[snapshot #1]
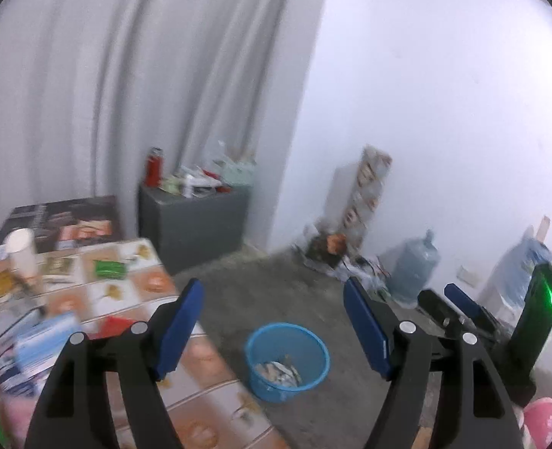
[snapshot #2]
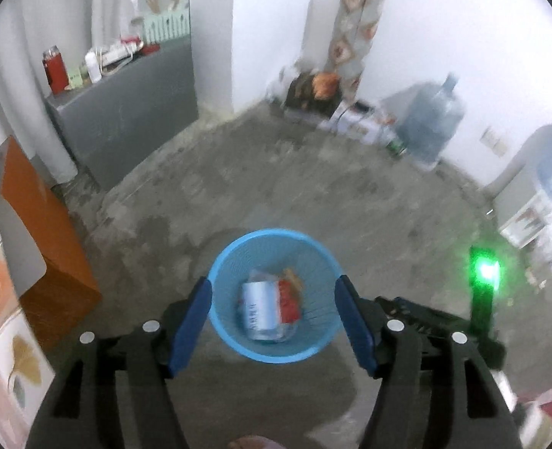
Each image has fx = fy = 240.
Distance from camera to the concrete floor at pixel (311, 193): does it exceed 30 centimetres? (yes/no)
yes
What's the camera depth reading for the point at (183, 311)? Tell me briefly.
I'd say 9 centimetres.
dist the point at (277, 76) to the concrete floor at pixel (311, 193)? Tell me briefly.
That's roughly 73 centimetres.
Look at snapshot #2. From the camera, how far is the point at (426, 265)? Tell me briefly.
Roughly 69 centimetres.
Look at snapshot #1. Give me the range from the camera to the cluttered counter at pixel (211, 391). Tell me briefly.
About 25 centimetres from the camera.
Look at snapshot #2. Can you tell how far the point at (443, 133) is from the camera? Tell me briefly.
About 82 centimetres from the camera.
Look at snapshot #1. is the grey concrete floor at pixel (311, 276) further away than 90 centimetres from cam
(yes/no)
yes
